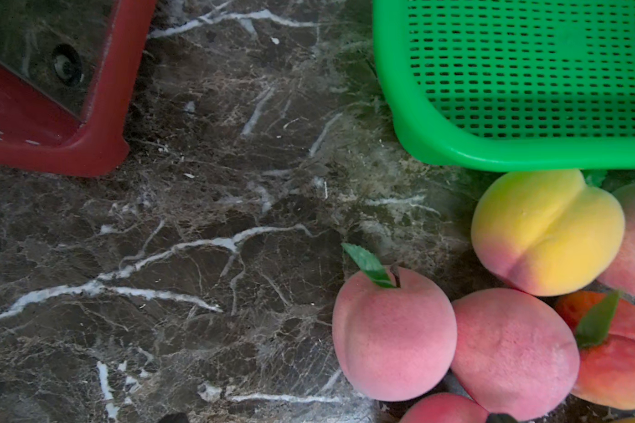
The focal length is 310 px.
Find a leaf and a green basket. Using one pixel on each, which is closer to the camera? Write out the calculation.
Leaf: pixel (365, 260), depth ≈ 17.4 cm
Green basket: pixel (526, 76), depth ≈ 25.5 cm
Comparison: 17.4 < 25.5
Closer to the camera: leaf
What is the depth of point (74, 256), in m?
0.222
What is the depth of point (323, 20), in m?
0.248
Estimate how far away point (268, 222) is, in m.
0.234
